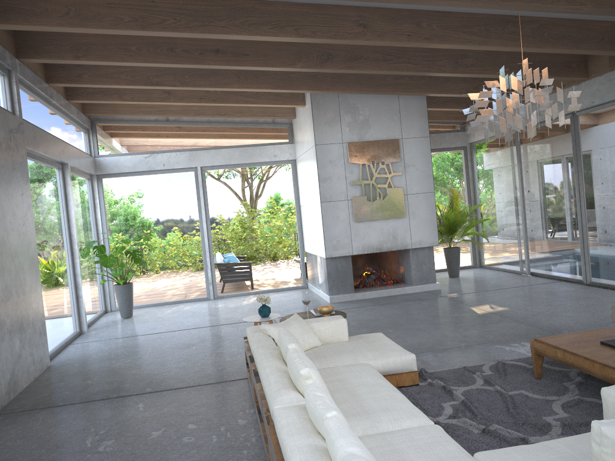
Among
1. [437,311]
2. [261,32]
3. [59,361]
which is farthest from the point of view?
[437,311]

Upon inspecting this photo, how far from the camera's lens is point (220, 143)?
1076cm

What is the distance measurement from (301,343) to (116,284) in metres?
5.78

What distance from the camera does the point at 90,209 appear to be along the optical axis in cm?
1010

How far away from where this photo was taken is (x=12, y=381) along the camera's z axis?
17.5 feet

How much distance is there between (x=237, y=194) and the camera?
10.9 metres

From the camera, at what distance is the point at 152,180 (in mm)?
10548

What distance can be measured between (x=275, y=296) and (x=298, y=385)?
23.9 ft

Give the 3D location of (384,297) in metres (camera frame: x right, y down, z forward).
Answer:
(1.31, 1.14, 9.09)

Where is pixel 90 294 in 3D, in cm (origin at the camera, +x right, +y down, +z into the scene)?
(-384, 113, 943)

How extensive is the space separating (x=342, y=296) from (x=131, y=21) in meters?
5.39

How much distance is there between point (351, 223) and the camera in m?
9.06

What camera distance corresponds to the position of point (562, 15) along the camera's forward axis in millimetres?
6361

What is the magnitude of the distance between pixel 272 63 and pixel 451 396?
475 cm

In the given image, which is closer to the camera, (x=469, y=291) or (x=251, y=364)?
(x=251, y=364)

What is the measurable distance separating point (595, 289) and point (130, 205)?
27.3 feet

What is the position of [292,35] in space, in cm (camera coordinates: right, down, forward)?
(-16, -214, 586)

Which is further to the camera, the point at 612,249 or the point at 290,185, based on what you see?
the point at 290,185

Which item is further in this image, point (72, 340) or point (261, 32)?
point (72, 340)

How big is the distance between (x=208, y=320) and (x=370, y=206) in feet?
10.8

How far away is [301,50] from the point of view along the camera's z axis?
7.06m

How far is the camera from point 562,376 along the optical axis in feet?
14.6

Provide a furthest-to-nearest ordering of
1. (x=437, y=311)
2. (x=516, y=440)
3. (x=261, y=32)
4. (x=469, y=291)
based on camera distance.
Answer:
(x=469, y=291) → (x=437, y=311) → (x=261, y=32) → (x=516, y=440)
